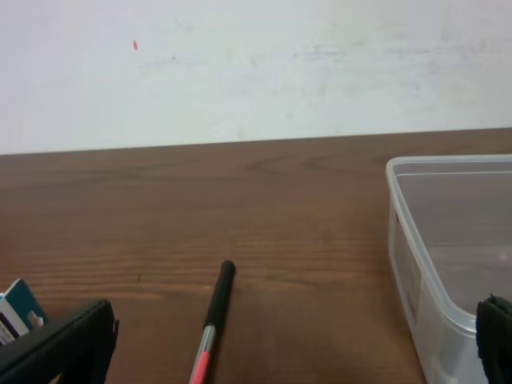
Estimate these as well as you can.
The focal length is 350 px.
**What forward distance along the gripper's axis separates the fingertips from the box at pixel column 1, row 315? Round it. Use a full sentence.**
Ignoring sideways offset, the box at pixel column 1, row 315 is ahead of the fingertips along the gripper's pointing direction by 0.09 m.

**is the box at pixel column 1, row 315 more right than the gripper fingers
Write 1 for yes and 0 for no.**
0

